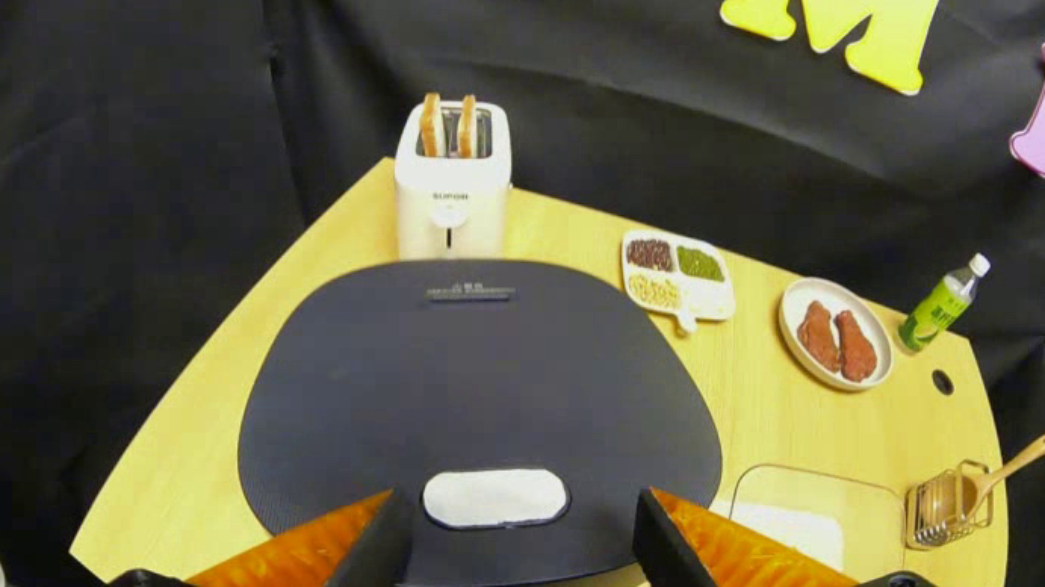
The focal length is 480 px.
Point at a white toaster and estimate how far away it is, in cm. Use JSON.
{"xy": [451, 180], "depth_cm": 44.6}
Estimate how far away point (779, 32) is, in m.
0.508
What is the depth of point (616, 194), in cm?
75.4
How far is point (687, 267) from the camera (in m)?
0.620
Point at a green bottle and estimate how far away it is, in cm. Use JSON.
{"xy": [944, 301], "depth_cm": 50.4}
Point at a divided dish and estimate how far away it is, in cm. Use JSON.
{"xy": [678, 276], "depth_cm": 60.5}
